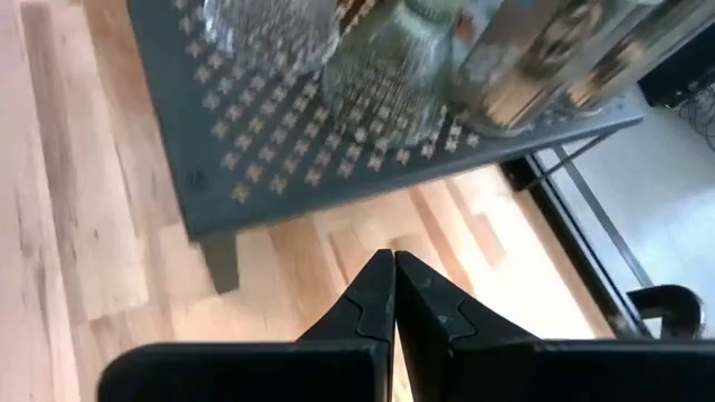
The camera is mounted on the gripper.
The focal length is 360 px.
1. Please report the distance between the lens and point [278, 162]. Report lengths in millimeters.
The depth is 160 millimeters.
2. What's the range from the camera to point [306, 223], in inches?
Estimated at 11.7 inches.
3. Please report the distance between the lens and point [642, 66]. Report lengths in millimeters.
208 millimeters.
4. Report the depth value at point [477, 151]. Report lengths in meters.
I'd say 0.201 meters.
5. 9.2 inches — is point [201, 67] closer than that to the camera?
Yep.
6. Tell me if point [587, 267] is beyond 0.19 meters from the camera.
Yep.
